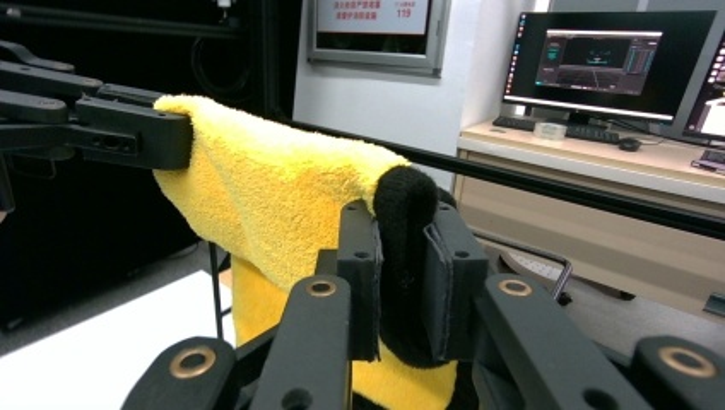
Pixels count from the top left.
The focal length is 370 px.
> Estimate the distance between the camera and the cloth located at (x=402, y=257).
8.8 centimeters
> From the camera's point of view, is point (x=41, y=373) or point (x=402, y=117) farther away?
point (x=402, y=117)
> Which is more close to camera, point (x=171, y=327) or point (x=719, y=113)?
point (x=171, y=327)
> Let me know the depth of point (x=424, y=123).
142.4 centimeters
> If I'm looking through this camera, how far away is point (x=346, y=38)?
151.4 centimeters
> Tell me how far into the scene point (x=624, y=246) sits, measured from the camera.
116.6 centimeters
